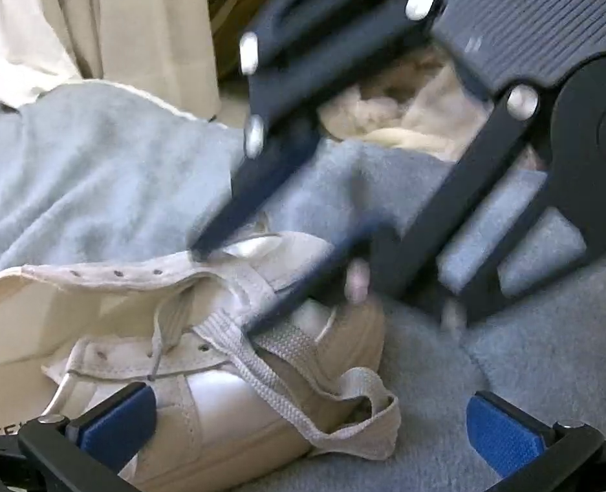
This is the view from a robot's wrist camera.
Identify whichever of point (x=577, y=112) and point (x=493, y=381) lies farther from the camera. Tell me briefly.
Point (x=493, y=381) is farther.
Using depth, how far is point (x=493, y=381) from point (x=422, y=339)? Tell me briefly.
Roughly 4.7 centimetres.
How far are point (x=34, y=432) and point (x=372, y=145) from each other? Tell me briefly.
I get 36.1 centimetres.
I want to know how far point (x=34, y=432) is from the camera. Tell me briefly.
8.5 centimetres, roughly.
Distance, point (x=577, y=112) to point (x=530, y=443)? Tell me briefly.
My estimate is 8.6 centimetres.
how far away is point (x=530, y=443) from the camera in this shot
Tell me briefly.
Maybe 9.7 centimetres.
Point (x=372, y=145) closer than 20 centimetres to the lens?
no
From this vantage point, how far off is point (x=275, y=140)? Tell me briefly.
17.1 centimetres from the camera.
